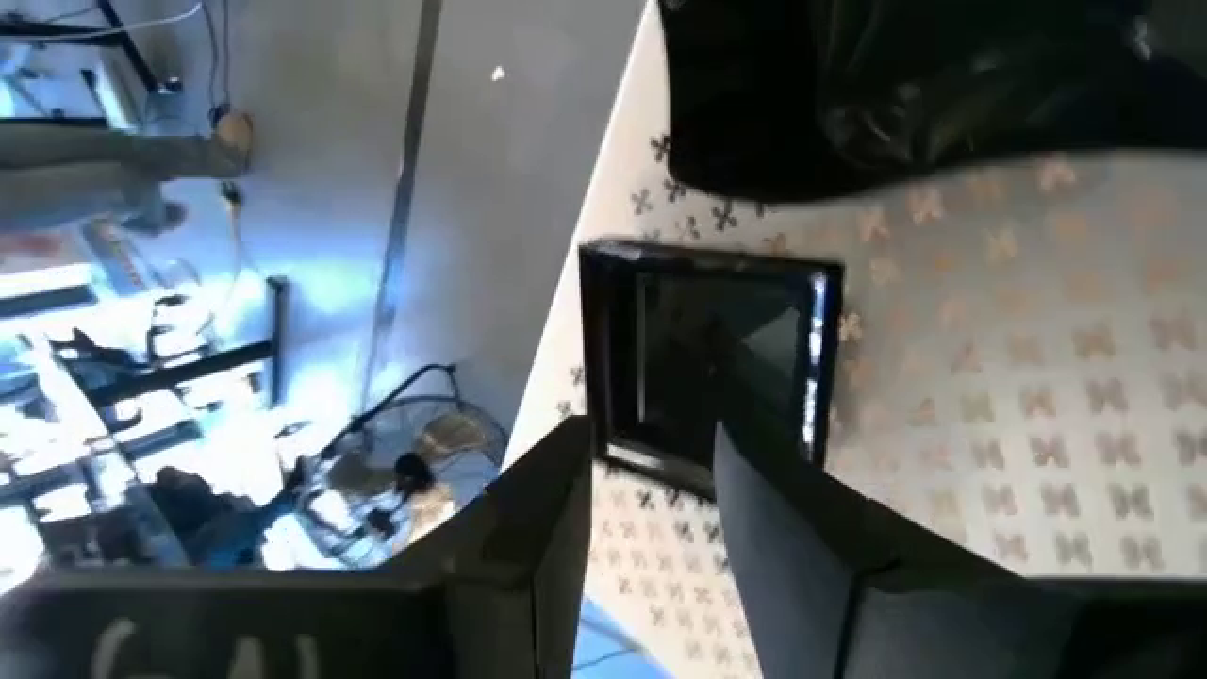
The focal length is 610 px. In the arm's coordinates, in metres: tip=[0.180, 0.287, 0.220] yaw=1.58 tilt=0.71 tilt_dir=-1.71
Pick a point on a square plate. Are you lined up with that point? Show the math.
Square plate: pixel (715, 364)
Where the gripper would land if it went straight down: (781, 386)
Error right in the picture: about -0.017 m
Error up in the picture: about 0.003 m
Picture right, in the arm's axes = (cos(yaw), sin(yaw)) = (cos(1.58), sin(1.58)) = (-0.009, 1.000)
Picture up, in the arm's axes = (-sin(yaw), cos(yaw)) = (-1.000, -0.009)
Move = error right * picture right + error up * picture up = -0.017 * (-0.009, 1.000) + 0.003 * (-1.000, -0.009) = (-0.003, -0.017) m
New position = tip + move = (0.180, 0.287) + (-0.003, -0.017) = (0.177, 0.270) m
Length of the move = sqrt((-0.003)^2 + (-0.017)^2) = 0.017 m
Lined up (within 0.02 m)? 0.017 < 0.02, so yes
